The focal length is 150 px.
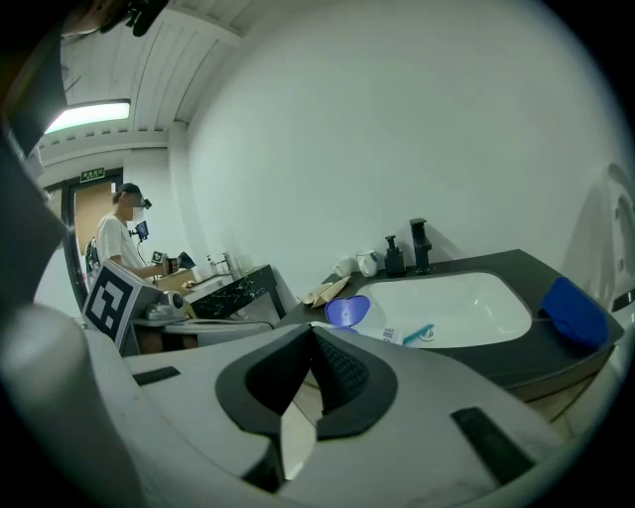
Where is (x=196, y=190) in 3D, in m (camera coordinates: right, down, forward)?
(-1.245, -0.653, 1.240)

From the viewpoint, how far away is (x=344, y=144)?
508 millimetres

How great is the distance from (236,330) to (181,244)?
1777 millimetres

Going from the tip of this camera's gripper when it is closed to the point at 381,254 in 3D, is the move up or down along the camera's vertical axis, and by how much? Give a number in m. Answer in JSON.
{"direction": "up", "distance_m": 0.047}

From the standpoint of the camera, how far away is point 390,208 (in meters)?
0.503

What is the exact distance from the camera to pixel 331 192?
0.597 m

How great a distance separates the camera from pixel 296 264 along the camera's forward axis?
80.6 cm

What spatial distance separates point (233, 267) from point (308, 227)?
2.750 ft

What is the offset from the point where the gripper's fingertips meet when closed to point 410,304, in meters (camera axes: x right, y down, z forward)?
(0.311, 0.115, 0.324)

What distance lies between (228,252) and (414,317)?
4.267 feet

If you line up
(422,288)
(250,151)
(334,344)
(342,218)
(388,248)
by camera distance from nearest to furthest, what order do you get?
(334,344) → (422,288) → (388,248) → (342,218) → (250,151)

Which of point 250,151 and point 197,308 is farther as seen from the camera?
point 250,151

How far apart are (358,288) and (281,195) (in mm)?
575

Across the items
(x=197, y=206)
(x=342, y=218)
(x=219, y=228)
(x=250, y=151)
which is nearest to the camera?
(x=342, y=218)

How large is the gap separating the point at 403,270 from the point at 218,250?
1.438m

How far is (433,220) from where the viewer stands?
1.441ft

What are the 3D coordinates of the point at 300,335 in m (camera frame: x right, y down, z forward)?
(-0.011, 0.055, 0.092)

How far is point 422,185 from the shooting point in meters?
0.422

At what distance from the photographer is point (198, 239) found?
1.321 m

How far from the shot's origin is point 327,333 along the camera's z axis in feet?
0.305

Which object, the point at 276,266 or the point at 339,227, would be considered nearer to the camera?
the point at 339,227

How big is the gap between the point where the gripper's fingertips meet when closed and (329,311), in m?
0.265

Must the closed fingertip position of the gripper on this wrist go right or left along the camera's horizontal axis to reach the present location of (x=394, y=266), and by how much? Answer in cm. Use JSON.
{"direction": "right", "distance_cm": 28.3}

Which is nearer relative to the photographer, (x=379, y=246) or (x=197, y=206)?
(x=379, y=246)

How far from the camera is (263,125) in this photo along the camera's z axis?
2.162 ft

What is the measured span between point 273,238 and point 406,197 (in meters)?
0.684

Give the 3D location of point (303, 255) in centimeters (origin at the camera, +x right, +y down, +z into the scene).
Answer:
(-7.2, 1.3, 76.5)
